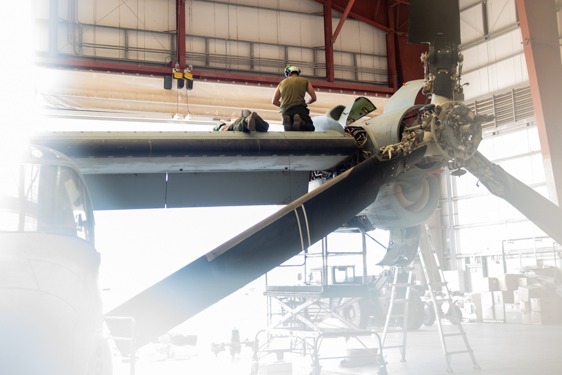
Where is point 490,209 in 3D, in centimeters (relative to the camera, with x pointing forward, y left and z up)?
(2761, -1086, -112)

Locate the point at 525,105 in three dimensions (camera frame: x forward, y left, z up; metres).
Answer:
(25.44, -11.69, 3.91)

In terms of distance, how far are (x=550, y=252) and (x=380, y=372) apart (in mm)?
18898

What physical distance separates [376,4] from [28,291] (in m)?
26.7

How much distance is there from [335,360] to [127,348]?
841 cm

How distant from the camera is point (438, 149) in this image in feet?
21.0

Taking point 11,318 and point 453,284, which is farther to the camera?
point 453,284

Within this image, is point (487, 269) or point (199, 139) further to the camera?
point (487, 269)

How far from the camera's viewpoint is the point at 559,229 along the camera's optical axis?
23.4ft

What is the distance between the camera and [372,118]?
6962 millimetres

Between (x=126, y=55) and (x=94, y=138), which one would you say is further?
(x=126, y=55)

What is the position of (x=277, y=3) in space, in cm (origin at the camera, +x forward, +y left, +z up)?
(2496, 18, 867)

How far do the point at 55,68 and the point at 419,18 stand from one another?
15780mm

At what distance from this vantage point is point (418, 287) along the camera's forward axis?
19.3 meters

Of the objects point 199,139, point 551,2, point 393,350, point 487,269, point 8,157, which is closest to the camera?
point 8,157

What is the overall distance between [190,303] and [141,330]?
432 mm

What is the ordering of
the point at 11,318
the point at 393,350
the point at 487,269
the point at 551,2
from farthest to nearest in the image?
the point at 487,269 → the point at 551,2 → the point at 393,350 → the point at 11,318

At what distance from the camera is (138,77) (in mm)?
20333

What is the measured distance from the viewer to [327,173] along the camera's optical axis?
23.5 ft

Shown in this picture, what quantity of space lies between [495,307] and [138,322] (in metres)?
19.3

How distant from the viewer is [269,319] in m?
11.6

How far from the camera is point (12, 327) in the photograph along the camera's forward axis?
113 inches

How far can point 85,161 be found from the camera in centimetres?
562
